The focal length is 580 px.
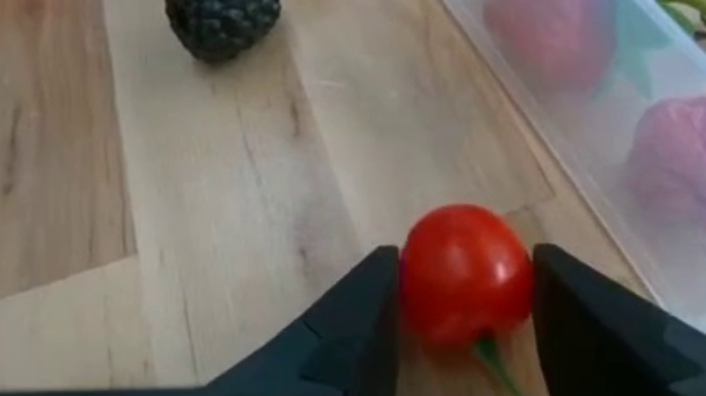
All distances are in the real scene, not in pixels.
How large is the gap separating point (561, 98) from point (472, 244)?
0.184 ft

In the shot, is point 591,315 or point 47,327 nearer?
point 591,315

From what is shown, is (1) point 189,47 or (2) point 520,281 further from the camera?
(1) point 189,47

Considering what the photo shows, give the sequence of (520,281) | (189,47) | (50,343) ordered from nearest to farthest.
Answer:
(520,281), (50,343), (189,47)

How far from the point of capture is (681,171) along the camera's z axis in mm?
118

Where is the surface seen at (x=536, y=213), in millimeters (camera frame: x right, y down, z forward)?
(40, 3, 121)

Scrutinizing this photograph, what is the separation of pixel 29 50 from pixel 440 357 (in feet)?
0.431

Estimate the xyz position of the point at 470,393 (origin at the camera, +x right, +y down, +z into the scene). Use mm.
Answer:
(22, 36, 106)

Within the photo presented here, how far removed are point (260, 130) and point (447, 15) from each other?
0.059m

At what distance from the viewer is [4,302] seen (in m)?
0.125

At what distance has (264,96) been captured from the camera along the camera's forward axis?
144 mm

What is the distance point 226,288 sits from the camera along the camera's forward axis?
121 millimetres

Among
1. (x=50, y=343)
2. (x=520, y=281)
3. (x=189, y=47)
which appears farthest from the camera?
(x=189, y=47)

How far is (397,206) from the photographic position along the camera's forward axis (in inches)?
4.95

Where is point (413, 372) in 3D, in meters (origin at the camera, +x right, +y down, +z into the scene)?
(0.012, 0.033, 0.109)

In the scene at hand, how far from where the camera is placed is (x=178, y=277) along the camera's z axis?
0.405 feet

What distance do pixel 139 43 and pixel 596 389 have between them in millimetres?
137

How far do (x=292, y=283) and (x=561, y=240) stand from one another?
56 millimetres

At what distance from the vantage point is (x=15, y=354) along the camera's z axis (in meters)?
0.119

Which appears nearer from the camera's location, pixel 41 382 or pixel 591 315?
pixel 591 315

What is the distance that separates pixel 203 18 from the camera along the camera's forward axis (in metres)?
0.136

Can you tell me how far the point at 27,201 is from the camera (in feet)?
0.445
